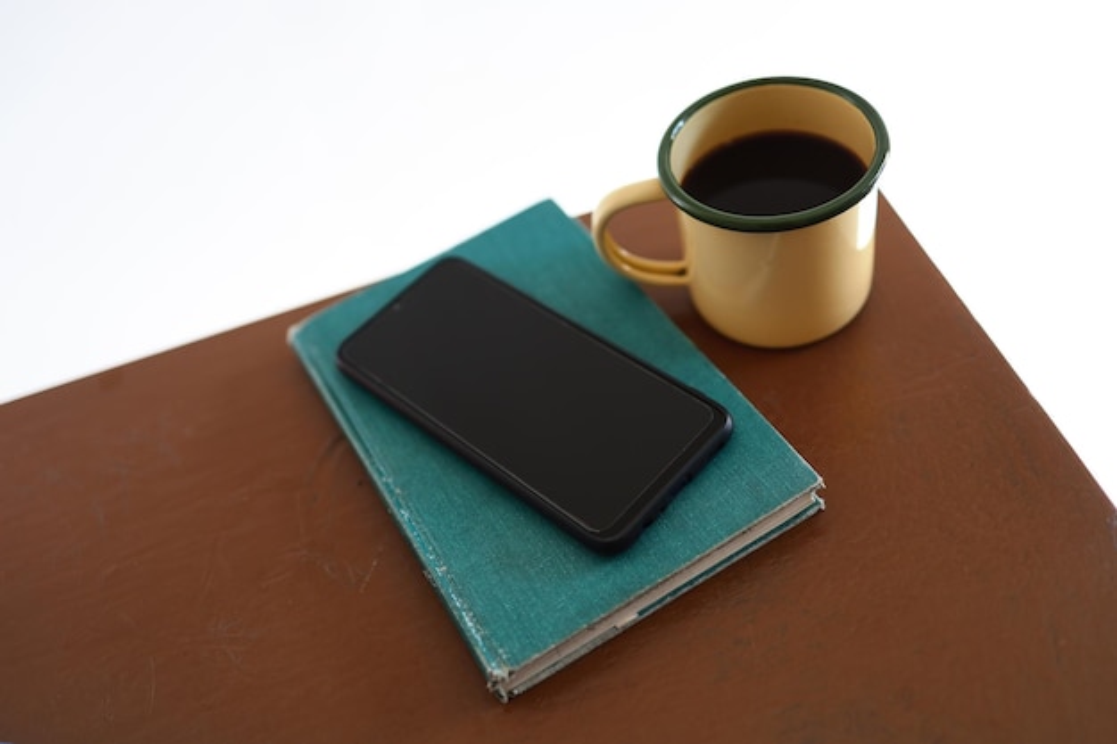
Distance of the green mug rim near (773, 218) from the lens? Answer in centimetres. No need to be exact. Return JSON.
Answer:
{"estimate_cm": 74}
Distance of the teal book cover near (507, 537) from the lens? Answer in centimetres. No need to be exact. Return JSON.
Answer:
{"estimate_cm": 76}
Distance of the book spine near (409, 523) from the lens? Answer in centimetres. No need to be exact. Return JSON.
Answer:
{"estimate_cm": 77}
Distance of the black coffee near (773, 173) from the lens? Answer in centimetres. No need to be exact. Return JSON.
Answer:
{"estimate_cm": 80}
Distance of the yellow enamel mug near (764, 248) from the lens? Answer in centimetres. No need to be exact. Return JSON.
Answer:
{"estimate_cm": 76}
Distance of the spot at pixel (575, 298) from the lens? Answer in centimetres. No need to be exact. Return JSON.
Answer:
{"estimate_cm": 83}
